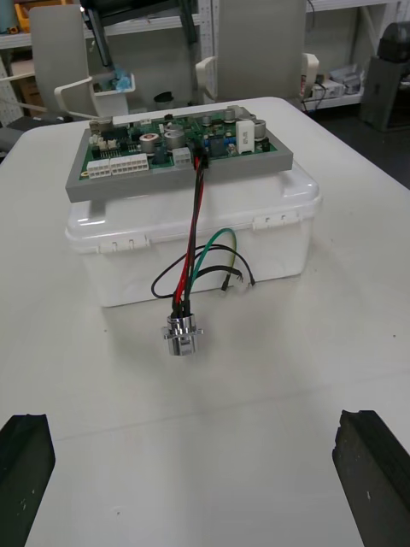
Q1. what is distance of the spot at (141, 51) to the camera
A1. 233.8 cm

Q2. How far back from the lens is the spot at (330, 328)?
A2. 33.4 cm

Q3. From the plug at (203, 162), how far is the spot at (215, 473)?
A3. 24.2 cm

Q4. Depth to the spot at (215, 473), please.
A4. 24.2 cm

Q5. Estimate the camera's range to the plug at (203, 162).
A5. 28.0 cm

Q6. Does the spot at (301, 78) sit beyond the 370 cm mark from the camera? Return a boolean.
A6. False

